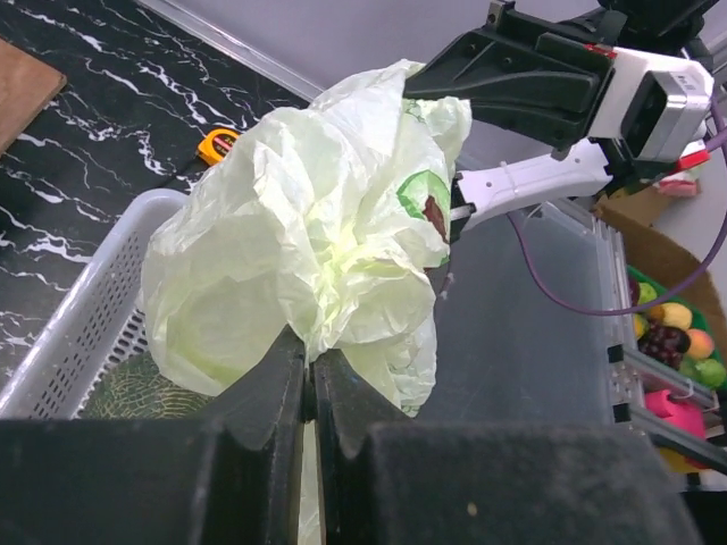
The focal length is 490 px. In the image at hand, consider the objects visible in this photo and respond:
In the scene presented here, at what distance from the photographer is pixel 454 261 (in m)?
0.791

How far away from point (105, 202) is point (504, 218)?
26.31 inches

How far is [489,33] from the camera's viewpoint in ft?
1.105

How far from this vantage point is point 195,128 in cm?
63.0

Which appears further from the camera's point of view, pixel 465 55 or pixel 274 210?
pixel 465 55

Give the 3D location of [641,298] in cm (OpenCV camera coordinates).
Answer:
(59.6, 5.6, 111.7)

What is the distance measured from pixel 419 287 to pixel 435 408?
21.42 inches

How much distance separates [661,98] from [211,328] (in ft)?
0.914

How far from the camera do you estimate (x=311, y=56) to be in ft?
2.644

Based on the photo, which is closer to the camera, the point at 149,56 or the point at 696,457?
the point at 149,56

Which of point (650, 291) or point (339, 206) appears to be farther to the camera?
point (650, 291)

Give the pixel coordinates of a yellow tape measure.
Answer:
[216, 143]

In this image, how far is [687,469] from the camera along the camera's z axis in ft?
3.142

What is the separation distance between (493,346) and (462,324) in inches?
2.44

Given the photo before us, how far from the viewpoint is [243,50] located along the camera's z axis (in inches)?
29.55

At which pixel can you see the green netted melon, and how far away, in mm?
(140,390), 352 mm

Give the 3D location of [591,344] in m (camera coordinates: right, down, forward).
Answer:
(0.394, 0.126, 0.893)

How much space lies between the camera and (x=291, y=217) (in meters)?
0.132

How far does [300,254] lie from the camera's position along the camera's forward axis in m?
0.128
